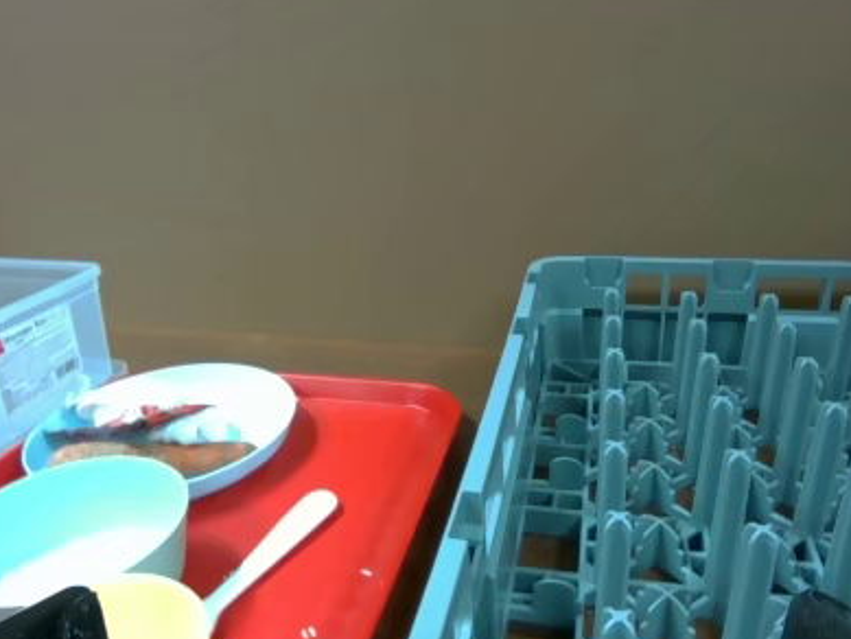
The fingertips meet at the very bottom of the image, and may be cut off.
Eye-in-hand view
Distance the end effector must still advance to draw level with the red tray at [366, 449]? About 14.0 in.
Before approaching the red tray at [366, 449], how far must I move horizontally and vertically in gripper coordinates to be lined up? Left: 2.2 in; down: 7.4 in.
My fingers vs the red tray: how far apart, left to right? Left: 2.2 in.
